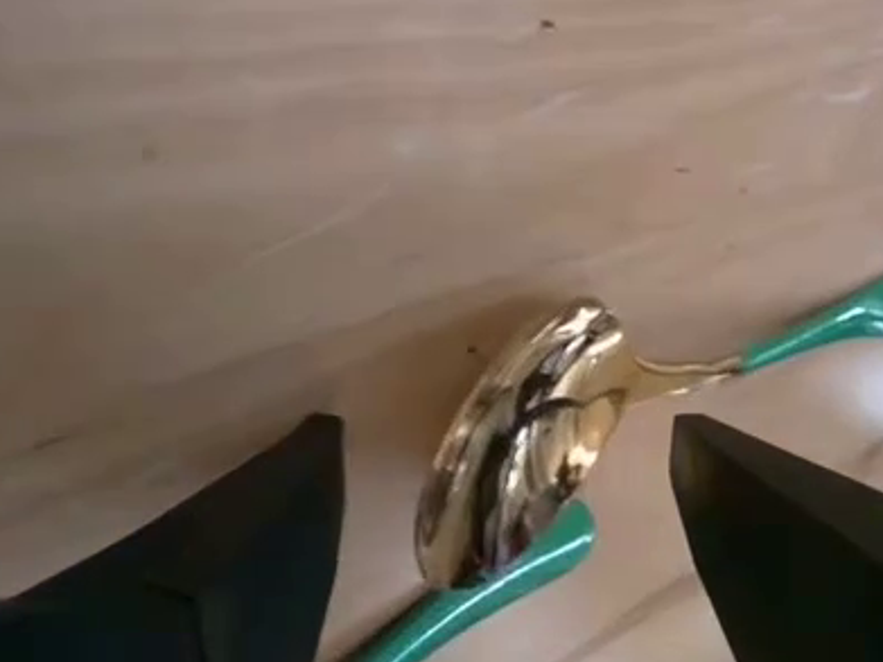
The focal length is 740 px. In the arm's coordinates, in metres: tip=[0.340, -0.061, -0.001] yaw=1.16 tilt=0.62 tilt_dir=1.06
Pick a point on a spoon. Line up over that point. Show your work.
Spoon: pixel (538, 414)
Where the gripper would land: (504, 451)
Error right in the picture ≈ 0.004 m
Error up in the picture ≈ 0.006 m
Picture right, in the arm's axes = (cos(yaw), sin(yaw)) = (cos(1.16), sin(1.16)) = (0.399, 0.917)
Picture up, in the arm's axes = (-sin(yaw), cos(yaw)) = (-0.917, 0.399)
Move = error right × picture right + error up × picture up = 0.004 × (0.399, 0.917) + 0.006 × (-0.917, 0.399) = (-0.004, 0.006) m
Goal = tip + move = (0.340, -0.061) + (-0.004, 0.006) = (0.336, -0.055) m
Length of the move = √((-0.004)² + 0.006²) = 0.007 m
Lined up already (within 0.02 m)? 0.007 < 0.02, so yes
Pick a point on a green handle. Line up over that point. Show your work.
Green handle: pixel (448, 611)
Where the gripper would land: (504, 451)
Error right in the picture ≈ -0.007 m
Error up in the picture ≈ -0.032 m
Picture right, in the arm's axes = (cos(yaw), sin(yaw)) = (cos(1.16), sin(1.16)) = (0.399, 0.917)
Picture up, in the arm's axes = (-sin(yaw), cos(yaw)) = (-0.917, 0.399)
Move = error right × picture right + error up × picture up = -0.007 × (0.399, 0.917) + (-0.032) × (-0.917, 0.399) = (0.027, -0.019) m
Goal = tip + move = (0.340, -0.061) + (0.027, -0.019) = (0.367, -0.080) m
Length of the move = √(0.027² + (-0.019)²) = 0.033 m
Lined up already (within 0.02 m)? 0.033 ≥ 0.02, so no
